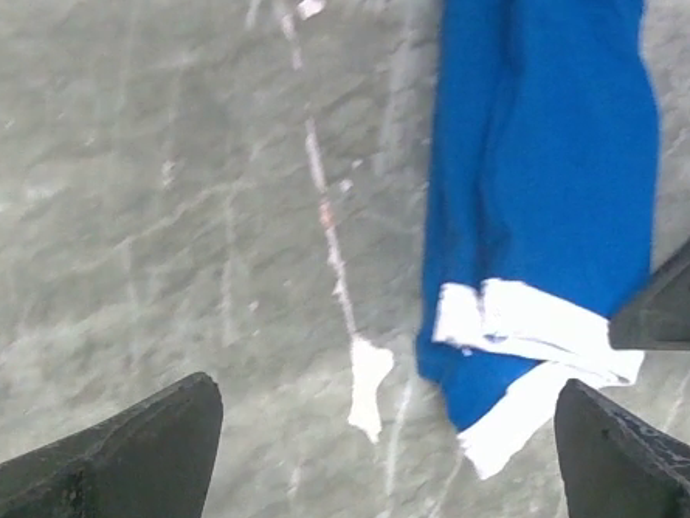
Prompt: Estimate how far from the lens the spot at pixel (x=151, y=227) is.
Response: The spot at pixel (x=151, y=227) sits about 21.6 cm away.

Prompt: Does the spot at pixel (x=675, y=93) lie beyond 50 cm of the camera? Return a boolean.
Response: false

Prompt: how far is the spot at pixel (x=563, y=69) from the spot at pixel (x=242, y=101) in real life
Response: 11.4 cm

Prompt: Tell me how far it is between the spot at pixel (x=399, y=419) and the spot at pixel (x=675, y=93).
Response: Somewhere around 19.2 cm.

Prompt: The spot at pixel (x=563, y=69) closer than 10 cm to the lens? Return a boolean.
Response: false

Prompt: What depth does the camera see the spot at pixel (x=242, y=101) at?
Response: 22.6 cm from the camera.

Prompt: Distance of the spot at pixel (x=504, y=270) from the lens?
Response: Somewhere near 23.3 cm.

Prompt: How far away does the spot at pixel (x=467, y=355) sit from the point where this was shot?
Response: That's 24.1 cm.

